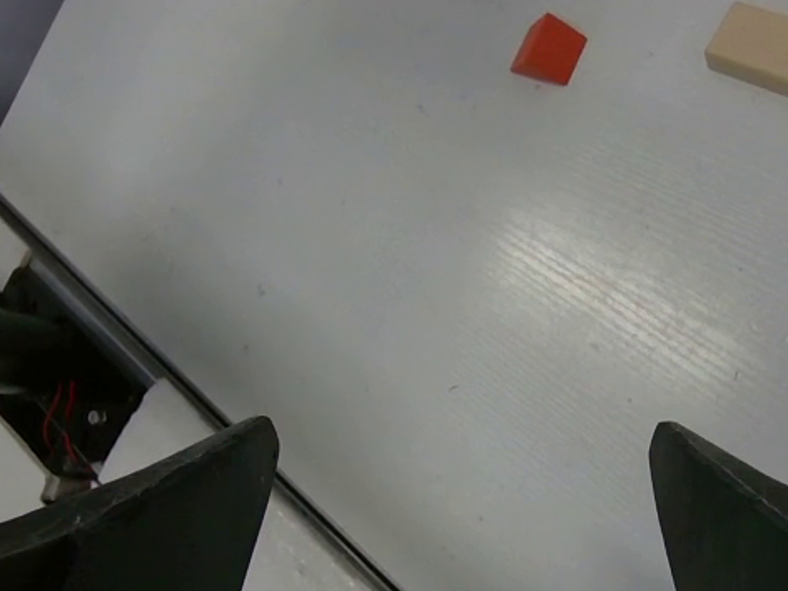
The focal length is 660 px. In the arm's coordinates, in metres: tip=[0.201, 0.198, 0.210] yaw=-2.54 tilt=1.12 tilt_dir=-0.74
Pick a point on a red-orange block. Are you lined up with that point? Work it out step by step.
Red-orange block: pixel (550, 50)
Where the gripper would land if it went straight down: (646, 461)
Gap right in the image ≈ -0.039 m
Gap up in the image ≈ 0.224 m
Image right, in the arm's axes = (cos(yaw), sin(yaw)) = (cos(-2.54), sin(-2.54)) = (-0.824, -0.566)
Image up, in the arm's axes = (-sin(yaw), cos(yaw)) = (0.566, -0.824)
Move = gap right × image right + gap up × image up = -0.039 × (-0.824, -0.566) + 0.224 × (0.566, -0.824) = (0.159, -0.163) m
New position = tip + move = (0.201, 0.198) + (0.159, -0.163) = (0.360, 0.035) m
Length of the move = √(0.159² + (-0.163)²) = 0.228 m
Lined up (within 0.02 m)? 0.228 ≥ 0.02, so no
